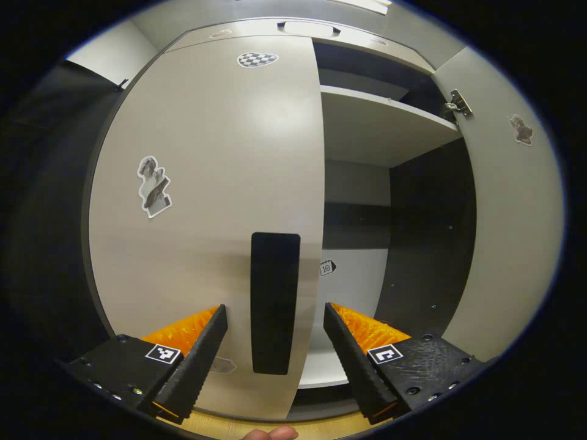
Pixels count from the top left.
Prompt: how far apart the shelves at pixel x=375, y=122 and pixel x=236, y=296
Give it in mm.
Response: Close to 284 mm.

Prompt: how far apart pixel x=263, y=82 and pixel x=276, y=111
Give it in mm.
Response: Close to 48 mm.

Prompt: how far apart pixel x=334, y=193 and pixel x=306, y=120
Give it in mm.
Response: Close to 303 mm.

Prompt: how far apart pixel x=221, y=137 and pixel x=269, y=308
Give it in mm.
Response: Close to 152 mm.

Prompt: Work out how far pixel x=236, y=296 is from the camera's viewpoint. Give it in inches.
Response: About 5.6 in.

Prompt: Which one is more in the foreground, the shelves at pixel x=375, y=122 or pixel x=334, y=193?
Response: That's the shelves at pixel x=375, y=122.

